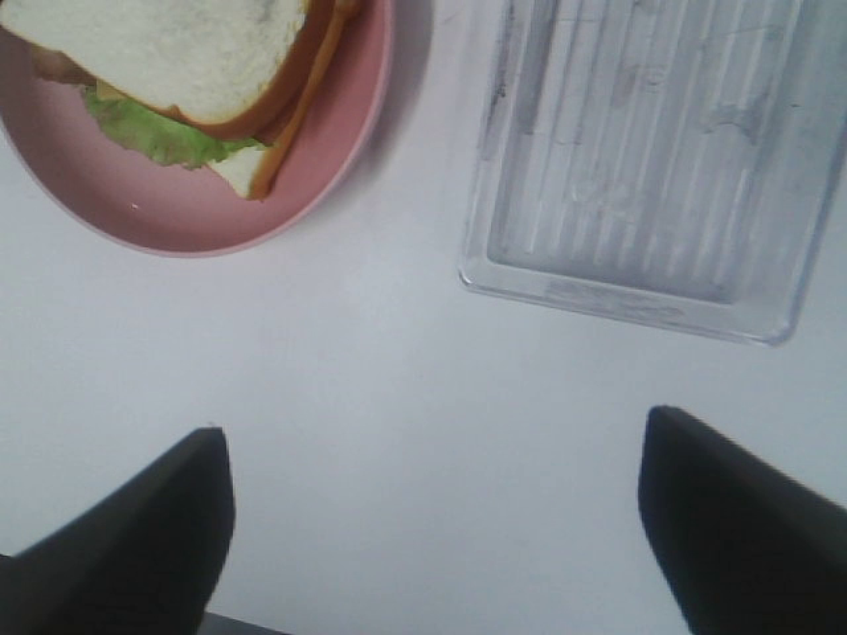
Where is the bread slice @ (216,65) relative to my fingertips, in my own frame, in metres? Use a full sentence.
For the jaws to reach the bread slice @ (216,65), they need to travel 0.080 meters to the left, 0.062 meters up and 0.186 meters forward.
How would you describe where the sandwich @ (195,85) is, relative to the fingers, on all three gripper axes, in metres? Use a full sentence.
For the jaws to reach the sandwich @ (195,85), they need to travel 0.090 meters to the left, 0.054 meters up and 0.186 meters forward.
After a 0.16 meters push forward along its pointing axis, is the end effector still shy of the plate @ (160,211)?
yes
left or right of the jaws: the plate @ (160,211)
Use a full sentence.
Measured against the claw, the plate @ (160,211) lies left.
